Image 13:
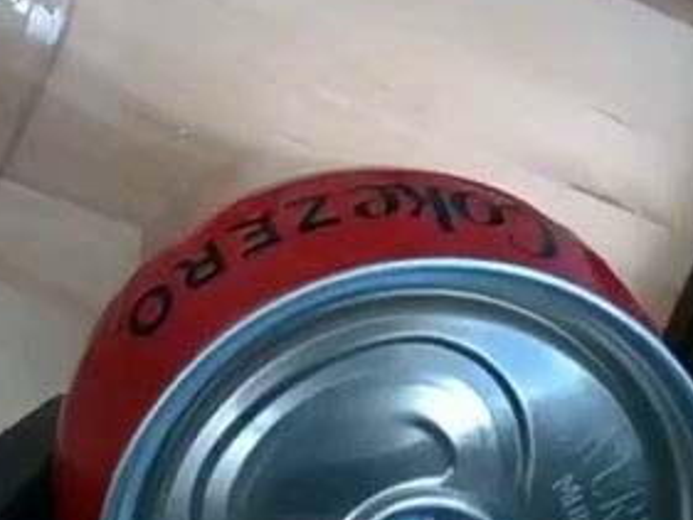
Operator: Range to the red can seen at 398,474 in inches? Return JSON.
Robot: {"result_in": 2.6}
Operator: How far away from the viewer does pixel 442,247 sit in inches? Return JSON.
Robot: {"result_in": 2.6}
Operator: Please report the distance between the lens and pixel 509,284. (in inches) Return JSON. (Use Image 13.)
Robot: {"result_in": 2.6}
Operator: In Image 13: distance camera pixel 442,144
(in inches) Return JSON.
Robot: {"result_in": 7.4}
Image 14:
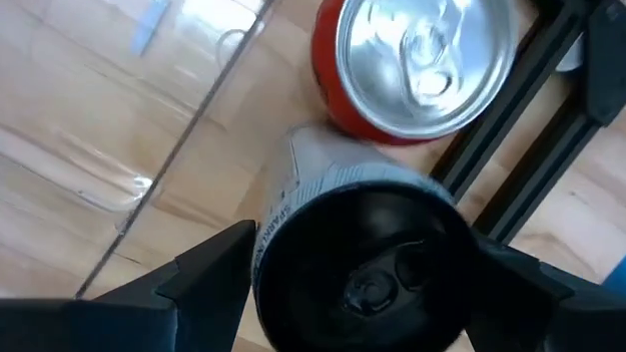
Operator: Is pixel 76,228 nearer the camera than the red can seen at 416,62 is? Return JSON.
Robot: {"result": false}
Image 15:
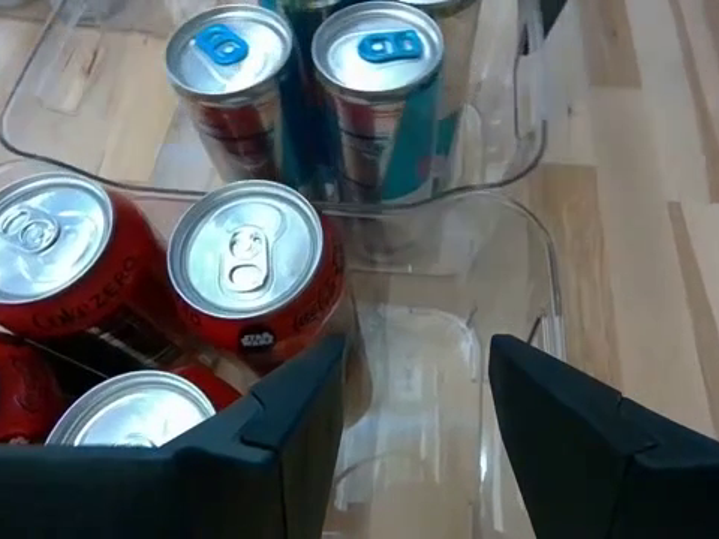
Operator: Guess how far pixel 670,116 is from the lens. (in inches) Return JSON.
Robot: {"result_in": 13.3}
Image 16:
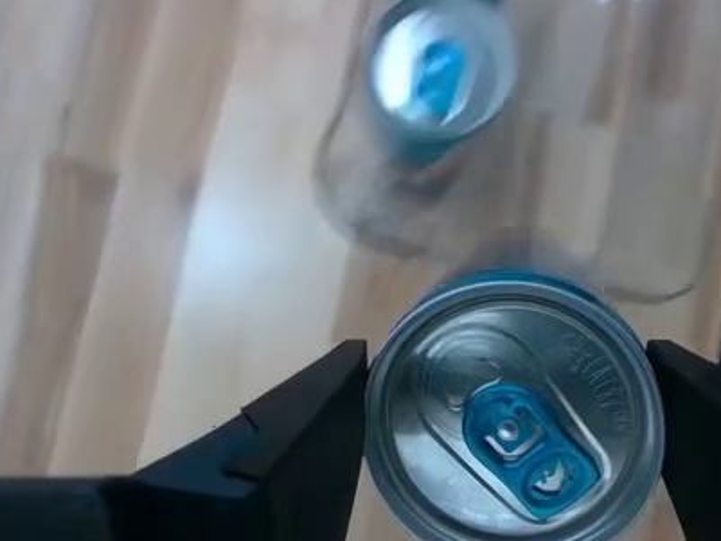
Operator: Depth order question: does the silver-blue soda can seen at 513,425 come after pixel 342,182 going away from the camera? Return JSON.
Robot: {"result": false}
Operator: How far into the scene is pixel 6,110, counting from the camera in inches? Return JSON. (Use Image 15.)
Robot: {"result_in": 15.0}
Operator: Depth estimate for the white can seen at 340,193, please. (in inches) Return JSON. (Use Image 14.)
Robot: {"result_in": 3.1}
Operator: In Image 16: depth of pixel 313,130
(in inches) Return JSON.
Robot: {"result_in": 13.3}
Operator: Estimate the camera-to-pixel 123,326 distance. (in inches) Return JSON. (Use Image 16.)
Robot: {"result_in": 13.3}
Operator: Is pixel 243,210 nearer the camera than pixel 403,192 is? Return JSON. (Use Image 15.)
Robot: {"result": true}
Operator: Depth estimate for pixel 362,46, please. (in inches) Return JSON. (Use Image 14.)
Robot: {"result_in": 3.6}
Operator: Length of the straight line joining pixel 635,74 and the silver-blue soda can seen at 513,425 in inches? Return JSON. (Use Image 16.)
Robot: {"result_in": 12.3}
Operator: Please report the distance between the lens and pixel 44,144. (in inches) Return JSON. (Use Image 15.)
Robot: {"result_in": 14.3}
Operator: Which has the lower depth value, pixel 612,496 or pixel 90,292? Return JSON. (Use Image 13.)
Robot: {"result": "pixel 612,496"}
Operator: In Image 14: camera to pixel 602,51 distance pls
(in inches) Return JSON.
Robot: {"result_in": 8.0}
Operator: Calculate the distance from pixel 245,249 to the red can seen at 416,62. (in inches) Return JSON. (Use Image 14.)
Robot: {"result_in": 2.8}
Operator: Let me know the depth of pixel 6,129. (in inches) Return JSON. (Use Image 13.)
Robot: {"result_in": 6.6}
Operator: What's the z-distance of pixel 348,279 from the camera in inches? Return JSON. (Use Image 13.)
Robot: {"result_in": 2.5}
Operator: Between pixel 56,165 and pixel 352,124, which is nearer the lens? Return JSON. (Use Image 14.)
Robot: {"result": "pixel 352,124"}
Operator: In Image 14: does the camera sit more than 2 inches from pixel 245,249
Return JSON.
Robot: {"result": true}
